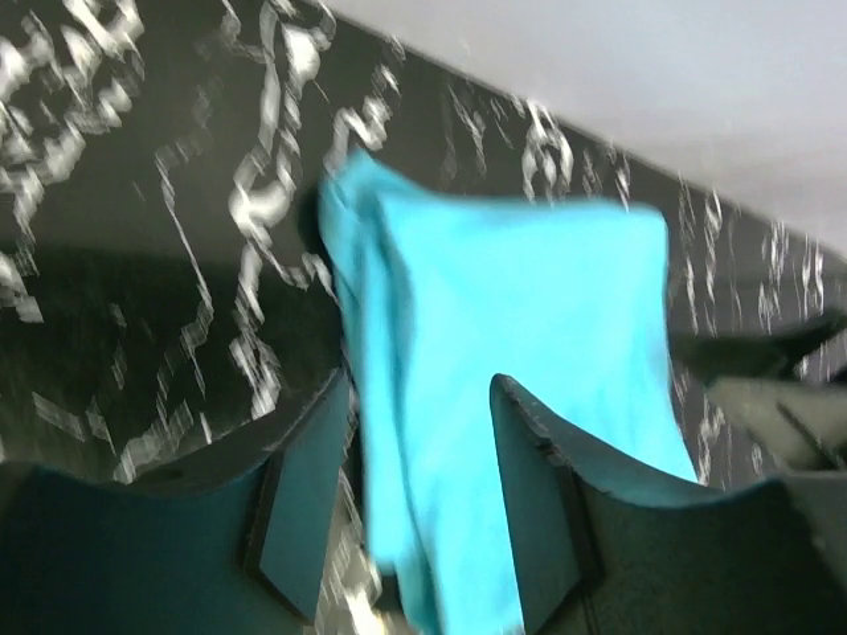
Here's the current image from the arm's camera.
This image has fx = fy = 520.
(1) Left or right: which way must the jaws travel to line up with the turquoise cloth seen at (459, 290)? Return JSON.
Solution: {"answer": "right"}
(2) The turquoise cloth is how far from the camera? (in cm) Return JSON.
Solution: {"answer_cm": 23.2}
